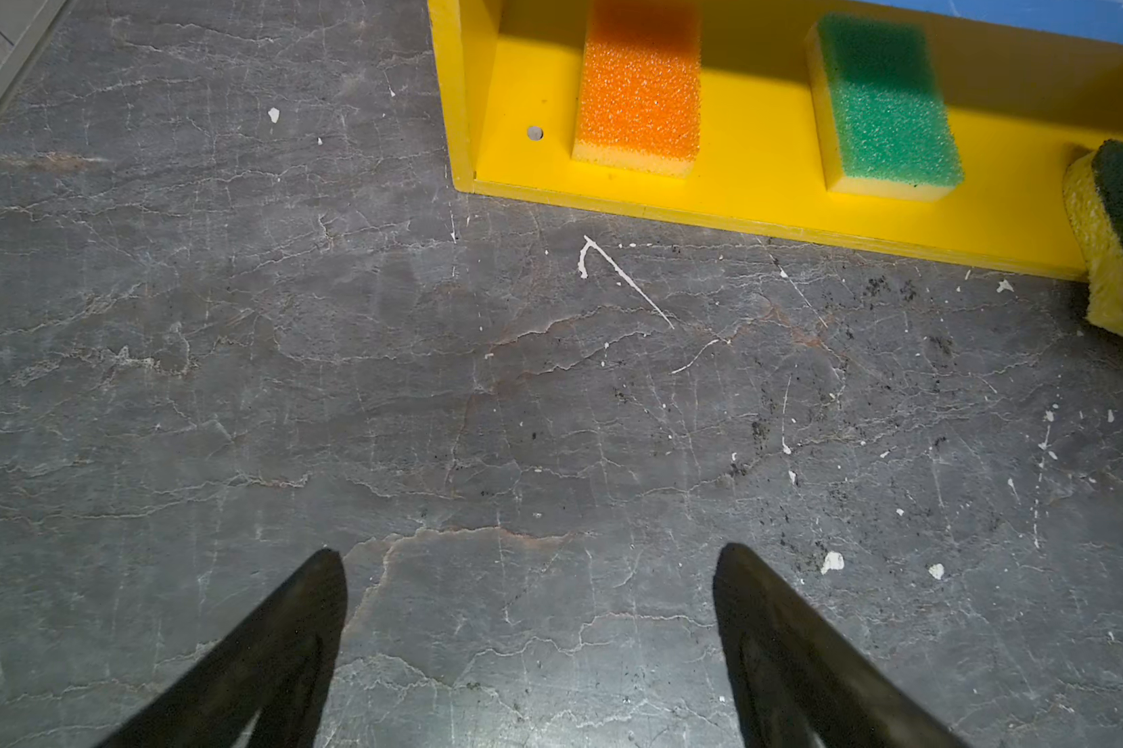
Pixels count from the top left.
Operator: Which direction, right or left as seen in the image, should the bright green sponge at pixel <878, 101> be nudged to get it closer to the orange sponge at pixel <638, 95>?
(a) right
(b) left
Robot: (b)
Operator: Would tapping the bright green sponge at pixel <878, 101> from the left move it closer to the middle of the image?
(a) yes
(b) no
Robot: (b)
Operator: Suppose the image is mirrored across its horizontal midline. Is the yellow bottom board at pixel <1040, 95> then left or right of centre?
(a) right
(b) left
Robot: (a)
